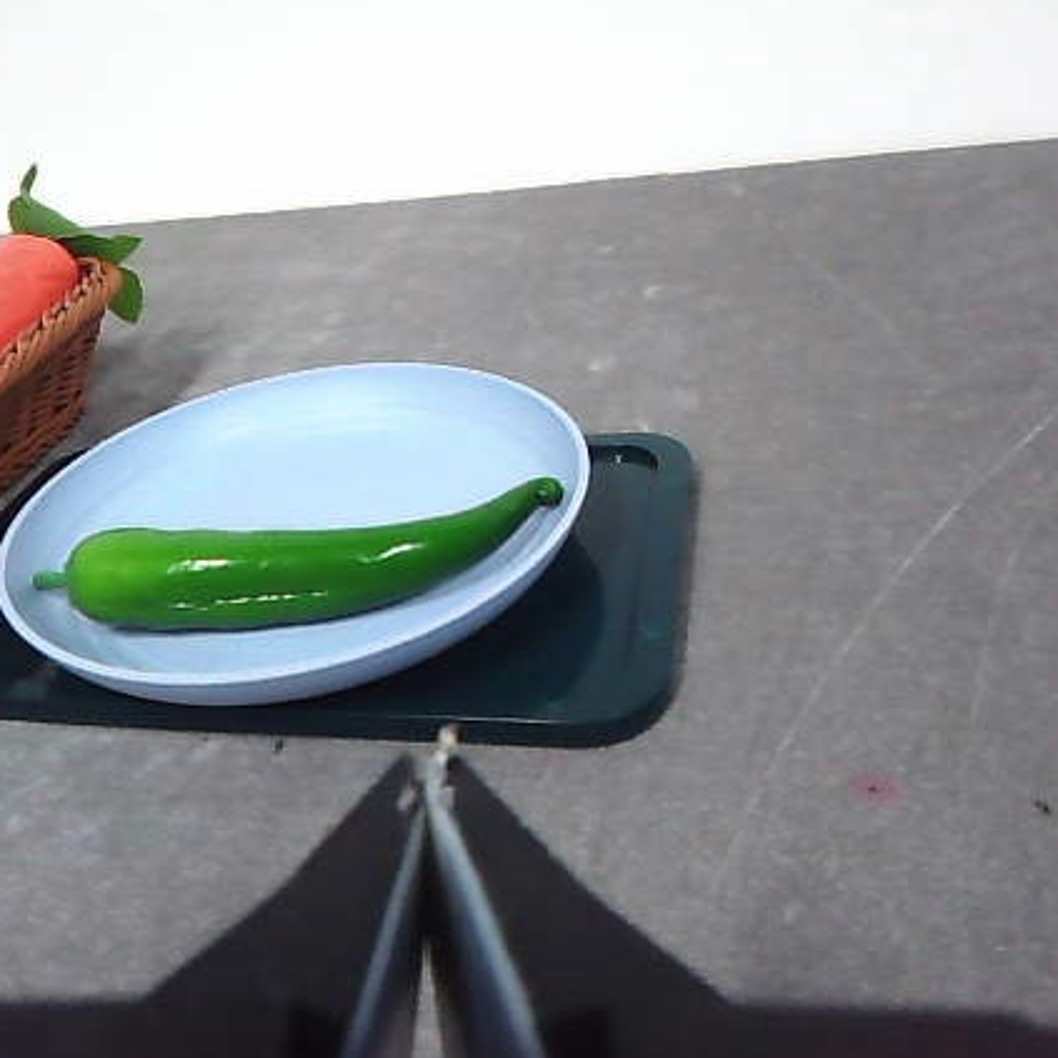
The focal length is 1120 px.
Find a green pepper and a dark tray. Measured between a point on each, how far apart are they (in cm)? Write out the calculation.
Green pepper: at (298, 571), depth: about 34.1 cm
Dark tray: at (624, 596), depth: about 34.7 cm
Difference across the image: about 10.0 cm
Depth difference = 34.7 - 34.1 = 0.6 cm
Distance = sqrt(difference across the image^2 + depth difference^2) = sqrt(10.0^2 + 0.6^2) = 10.0 cm
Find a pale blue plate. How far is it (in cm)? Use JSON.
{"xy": [358, 433], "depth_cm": 44.1}
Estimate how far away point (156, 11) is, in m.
0.701
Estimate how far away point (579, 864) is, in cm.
27.0
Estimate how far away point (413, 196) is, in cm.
74.4
